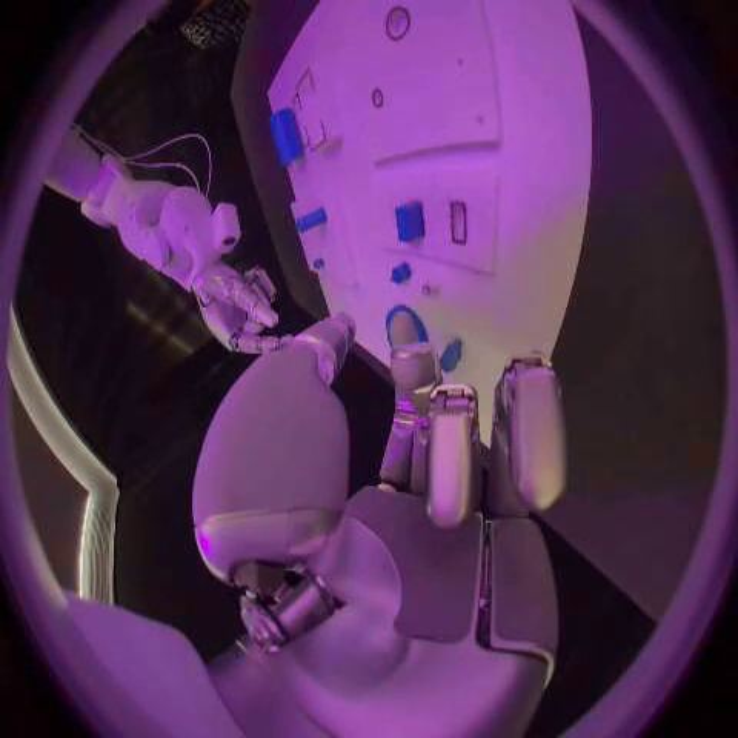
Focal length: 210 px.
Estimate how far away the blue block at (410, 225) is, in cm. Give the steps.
True span ≈ 2.3 cm
Opposite edges: (408, 204), (412, 240)
Apparent span = √((412 − 408)² + (240 − 204)²) = 36 px
Depth = focal length × true span / apparent span = 210 × 2.3 / 36 = 13.4 cm
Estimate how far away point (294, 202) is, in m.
0.303
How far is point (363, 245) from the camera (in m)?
0.220
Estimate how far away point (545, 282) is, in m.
0.097
